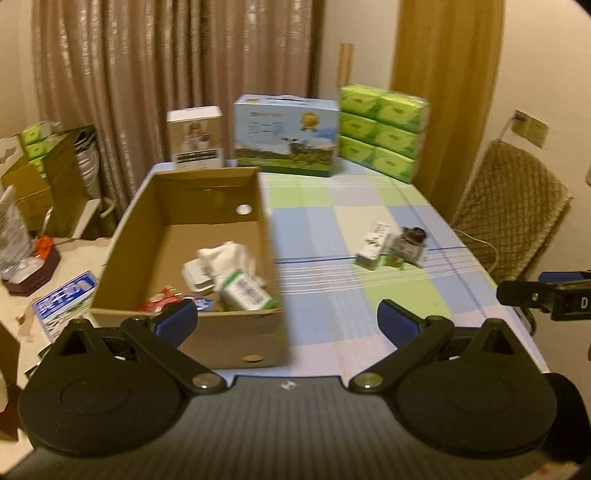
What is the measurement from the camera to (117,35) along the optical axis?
39.81 inches

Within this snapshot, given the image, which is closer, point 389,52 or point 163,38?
point 389,52

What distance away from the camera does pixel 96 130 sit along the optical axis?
1.271 meters

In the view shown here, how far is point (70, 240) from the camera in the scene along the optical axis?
891 mm

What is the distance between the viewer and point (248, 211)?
57.8 cm

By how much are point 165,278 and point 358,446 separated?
1.550 feet

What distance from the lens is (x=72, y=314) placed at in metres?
0.525

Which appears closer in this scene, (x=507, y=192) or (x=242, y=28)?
(x=507, y=192)

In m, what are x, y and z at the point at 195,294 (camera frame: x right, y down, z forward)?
(-0.151, 0.099, 0.425)

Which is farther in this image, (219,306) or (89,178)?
(89,178)

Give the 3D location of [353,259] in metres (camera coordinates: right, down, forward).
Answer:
(0.126, 0.049, 0.522)

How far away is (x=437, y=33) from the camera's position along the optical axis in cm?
63.0

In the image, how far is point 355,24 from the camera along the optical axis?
34.47 inches

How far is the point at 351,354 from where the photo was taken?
0.360m

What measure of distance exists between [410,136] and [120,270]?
0.764 meters

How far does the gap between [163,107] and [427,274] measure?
1.581 meters

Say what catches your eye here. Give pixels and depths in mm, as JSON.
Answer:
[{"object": "brown cardboard box", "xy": [207, 342], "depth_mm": 280}]

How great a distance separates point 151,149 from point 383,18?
147.4 cm
